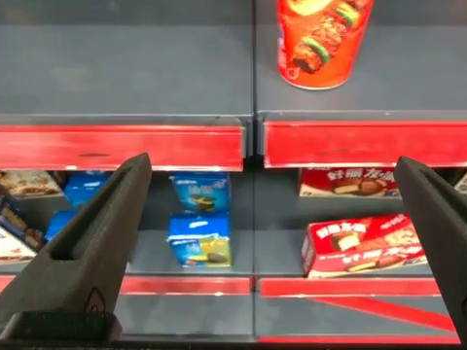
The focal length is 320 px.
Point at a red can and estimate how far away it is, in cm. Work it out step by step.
Location: (321, 39)
Opposite edges: (279, 44), (359, 44)
Span in pixels = 359 - 279 = 80 px
Physical span ≈ 5.8 cm
Depth = focal length × physical span / span in pixels = 320 × 5.8 / 80 = 23.2 cm
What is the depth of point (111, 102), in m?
0.271
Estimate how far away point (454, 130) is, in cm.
25.0
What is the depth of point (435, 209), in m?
0.097
